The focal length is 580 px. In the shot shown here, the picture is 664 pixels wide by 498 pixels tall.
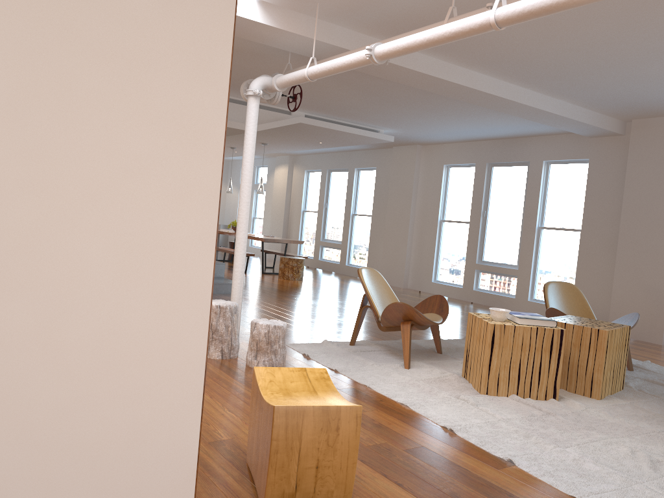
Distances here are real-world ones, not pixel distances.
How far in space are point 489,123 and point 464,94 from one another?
6.69 feet

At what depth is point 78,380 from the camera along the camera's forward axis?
125cm

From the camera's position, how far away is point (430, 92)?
21.7ft

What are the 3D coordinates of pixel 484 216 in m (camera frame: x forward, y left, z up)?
(9.55, -2.54, 0.54)

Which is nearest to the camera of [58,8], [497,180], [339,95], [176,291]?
[58,8]

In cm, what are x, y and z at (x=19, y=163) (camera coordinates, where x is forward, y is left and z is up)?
(115, 62, 17)

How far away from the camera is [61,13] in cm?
116

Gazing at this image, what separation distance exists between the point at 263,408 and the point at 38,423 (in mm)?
1170

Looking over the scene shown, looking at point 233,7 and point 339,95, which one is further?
point 339,95

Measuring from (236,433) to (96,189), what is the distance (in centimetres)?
200

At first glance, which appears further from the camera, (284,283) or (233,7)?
(284,283)

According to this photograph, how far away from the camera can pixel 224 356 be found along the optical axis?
4380 mm

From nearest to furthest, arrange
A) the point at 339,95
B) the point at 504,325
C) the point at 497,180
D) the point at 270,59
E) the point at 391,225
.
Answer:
the point at 504,325, the point at 270,59, the point at 339,95, the point at 497,180, the point at 391,225

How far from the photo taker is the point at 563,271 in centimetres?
836

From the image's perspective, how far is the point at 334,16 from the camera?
186 inches

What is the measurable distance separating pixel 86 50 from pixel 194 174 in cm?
34

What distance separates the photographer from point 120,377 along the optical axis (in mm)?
1298

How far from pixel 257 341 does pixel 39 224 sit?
3.12m

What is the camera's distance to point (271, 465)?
83.2 inches

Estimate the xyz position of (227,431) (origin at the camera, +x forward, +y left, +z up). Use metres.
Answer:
(2.95, 0.54, -0.94)

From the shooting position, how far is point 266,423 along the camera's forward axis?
2204 millimetres

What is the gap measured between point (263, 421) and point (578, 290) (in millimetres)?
4494
